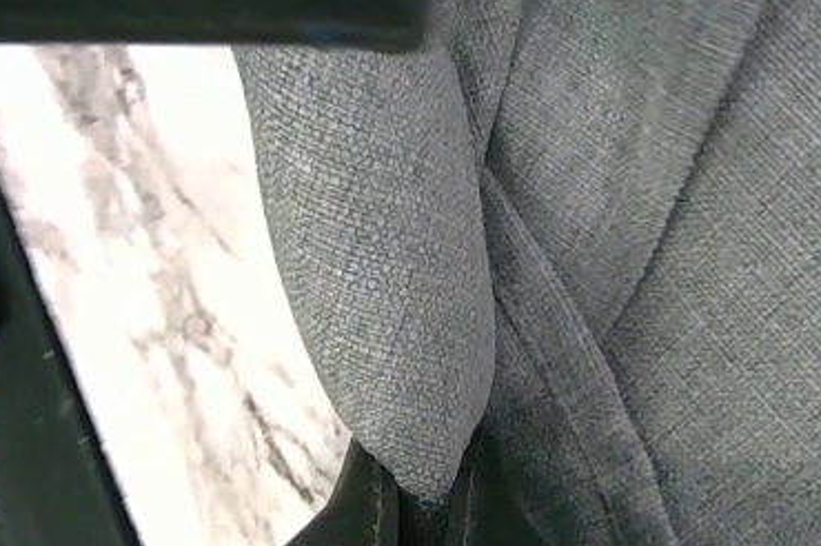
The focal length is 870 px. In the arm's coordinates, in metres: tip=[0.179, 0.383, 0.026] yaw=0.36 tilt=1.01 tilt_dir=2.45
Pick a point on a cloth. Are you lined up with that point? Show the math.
Cloth: at (762, 196)
Going straight down, the gripper lands at: (482, 445)
Gap right in the picture ≈ 0.052 m
Gap up in the picture ≈ 0.040 m
Picture right, in the arm's axes = (cos(yaw), sin(yaw)) = (cos(0.36), sin(0.36)) = (0.936, 0.352)
Picture up, in the arm's axes = (-sin(yaw), cos(yaw)) = (-0.352, 0.936)
Move = gap right × picture right + gap up × picture up = 0.052 × (0.936, 0.352) + 0.040 × (-0.352, 0.936) = (0.035, 0.056) m
Target = tip + move = (0.179, 0.383) + (0.035, 0.056) = (0.214, 0.439) m
Length of the move = √(0.035² + 0.056²) = 0.066 m
Lined up (within 0.02 m)? 0.066 ≥ 0.02, so no
